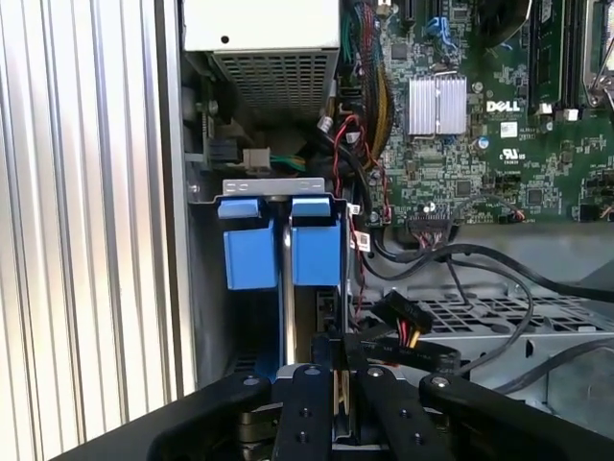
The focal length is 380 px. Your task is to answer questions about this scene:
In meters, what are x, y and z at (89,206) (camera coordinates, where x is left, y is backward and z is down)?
(0.186, -0.321, -0.024)

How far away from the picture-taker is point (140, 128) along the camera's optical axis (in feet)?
1.03

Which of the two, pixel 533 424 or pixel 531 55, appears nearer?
pixel 533 424

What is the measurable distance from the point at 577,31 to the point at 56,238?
44.7 cm

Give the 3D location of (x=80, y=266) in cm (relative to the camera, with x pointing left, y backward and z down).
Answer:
(19.8, -32.7, 2.7)

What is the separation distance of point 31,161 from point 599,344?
1.376ft

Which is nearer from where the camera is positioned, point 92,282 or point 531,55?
point 531,55

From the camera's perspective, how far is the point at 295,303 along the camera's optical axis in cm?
17.5

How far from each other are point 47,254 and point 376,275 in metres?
0.28

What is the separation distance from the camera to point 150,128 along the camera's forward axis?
316mm

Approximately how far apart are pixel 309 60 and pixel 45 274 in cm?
30.2

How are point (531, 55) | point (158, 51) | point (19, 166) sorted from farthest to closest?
point (19, 166) → point (531, 55) → point (158, 51)

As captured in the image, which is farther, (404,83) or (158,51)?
(404,83)

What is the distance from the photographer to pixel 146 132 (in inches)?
12.44

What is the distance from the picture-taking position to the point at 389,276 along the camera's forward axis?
1.046 feet

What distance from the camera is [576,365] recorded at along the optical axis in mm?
207

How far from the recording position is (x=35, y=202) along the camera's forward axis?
0.32 meters

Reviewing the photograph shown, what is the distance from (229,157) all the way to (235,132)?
0.03m

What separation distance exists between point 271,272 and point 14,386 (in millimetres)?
324

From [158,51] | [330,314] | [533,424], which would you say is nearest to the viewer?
[533,424]

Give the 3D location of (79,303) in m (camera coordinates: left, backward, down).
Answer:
(0.201, -0.331, 0.061)

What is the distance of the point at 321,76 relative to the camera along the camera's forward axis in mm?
184

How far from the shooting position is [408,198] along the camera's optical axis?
300 millimetres
